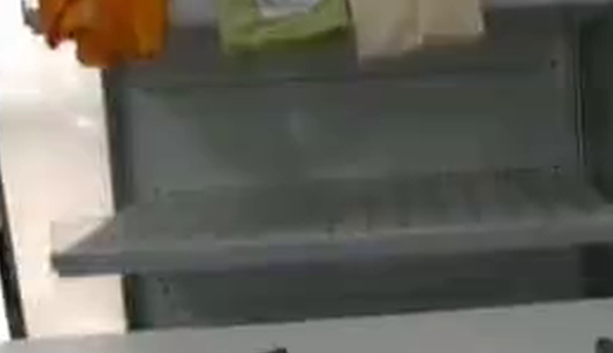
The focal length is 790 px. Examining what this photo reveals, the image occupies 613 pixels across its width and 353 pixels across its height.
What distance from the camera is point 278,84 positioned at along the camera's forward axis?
5.090 ft

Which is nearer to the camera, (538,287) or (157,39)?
(157,39)

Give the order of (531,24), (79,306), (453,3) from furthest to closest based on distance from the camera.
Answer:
(79,306)
(531,24)
(453,3)

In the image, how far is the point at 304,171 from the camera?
62.01 inches

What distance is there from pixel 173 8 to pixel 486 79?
620 millimetres

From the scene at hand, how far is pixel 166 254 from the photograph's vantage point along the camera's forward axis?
4.014ft

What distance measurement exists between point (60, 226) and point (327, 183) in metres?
0.480

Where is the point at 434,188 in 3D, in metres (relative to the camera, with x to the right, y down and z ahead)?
(0.239, 0.022, 1.436)

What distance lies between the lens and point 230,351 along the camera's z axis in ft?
2.046

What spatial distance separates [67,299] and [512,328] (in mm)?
1482

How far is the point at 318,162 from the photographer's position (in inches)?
61.74

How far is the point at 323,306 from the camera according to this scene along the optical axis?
5.152ft

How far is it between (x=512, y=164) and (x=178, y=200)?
0.646 metres

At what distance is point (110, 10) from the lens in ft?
3.861

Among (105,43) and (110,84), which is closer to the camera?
(105,43)

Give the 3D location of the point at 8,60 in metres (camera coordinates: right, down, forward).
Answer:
(-0.644, -0.253, 1.848)

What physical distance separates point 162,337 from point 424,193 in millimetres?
811

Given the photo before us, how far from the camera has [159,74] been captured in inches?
62.09

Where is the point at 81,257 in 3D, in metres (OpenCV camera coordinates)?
(-0.335, 0.123, 1.253)

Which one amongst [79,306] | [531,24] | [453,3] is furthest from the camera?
[79,306]

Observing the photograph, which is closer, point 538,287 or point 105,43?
point 105,43

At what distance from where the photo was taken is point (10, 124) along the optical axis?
6.148ft

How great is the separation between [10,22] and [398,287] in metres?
1.029
